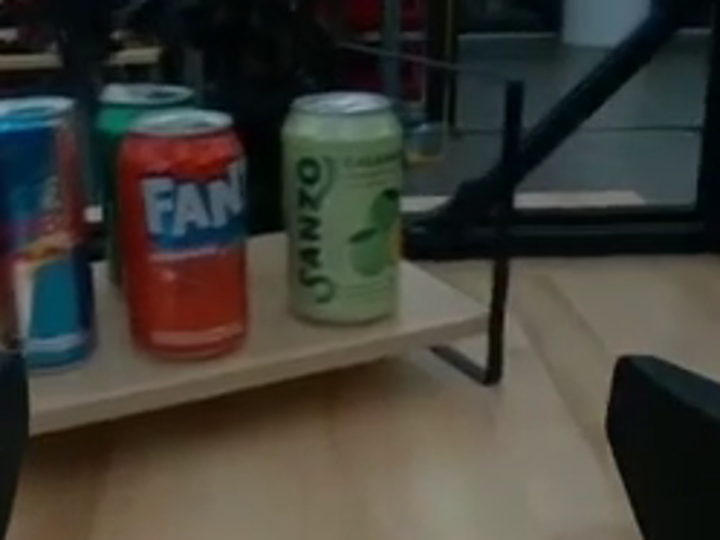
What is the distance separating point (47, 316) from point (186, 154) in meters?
0.110

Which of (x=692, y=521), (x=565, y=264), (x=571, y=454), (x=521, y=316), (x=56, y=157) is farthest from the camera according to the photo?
(x=565, y=264)

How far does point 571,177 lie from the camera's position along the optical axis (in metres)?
4.056

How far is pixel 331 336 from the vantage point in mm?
530

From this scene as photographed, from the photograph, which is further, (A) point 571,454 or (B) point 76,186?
(A) point 571,454

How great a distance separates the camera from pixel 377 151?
505mm

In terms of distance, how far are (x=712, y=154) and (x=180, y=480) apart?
522mm

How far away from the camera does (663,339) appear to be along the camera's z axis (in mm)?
642

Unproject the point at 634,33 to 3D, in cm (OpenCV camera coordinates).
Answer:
(20.9, -18.3, 74.5)

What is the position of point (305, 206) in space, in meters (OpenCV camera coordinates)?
(-0.031, -0.035, 0.516)

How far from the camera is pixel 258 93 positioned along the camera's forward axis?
0.652 meters

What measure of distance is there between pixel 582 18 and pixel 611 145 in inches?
36.15

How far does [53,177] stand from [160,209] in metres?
0.055

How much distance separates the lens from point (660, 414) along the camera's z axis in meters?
0.101

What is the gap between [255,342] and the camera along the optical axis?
52.0 cm

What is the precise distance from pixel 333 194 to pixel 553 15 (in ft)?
15.491

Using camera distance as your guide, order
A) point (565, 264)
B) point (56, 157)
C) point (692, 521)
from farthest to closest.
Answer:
point (565, 264)
point (56, 157)
point (692, 521)

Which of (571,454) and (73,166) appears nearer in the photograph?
(73,166)

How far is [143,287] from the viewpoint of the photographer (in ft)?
1.573

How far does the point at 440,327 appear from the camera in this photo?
1.813 feet

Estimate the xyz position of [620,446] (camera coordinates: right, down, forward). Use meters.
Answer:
(0.029, 0.020, 0.111)

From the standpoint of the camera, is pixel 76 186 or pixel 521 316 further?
pixel 521 316
